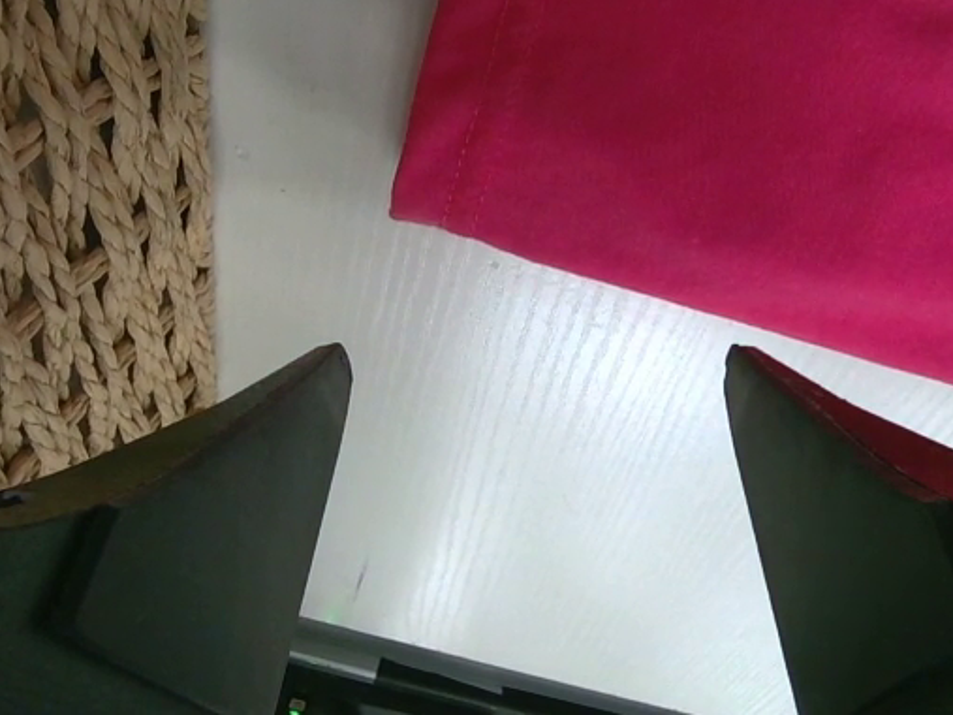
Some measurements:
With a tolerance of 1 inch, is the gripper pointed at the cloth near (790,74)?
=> No
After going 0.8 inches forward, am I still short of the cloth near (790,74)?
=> Yes
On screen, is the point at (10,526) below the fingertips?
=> Yes
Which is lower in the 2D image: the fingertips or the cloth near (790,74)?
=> The fingertips
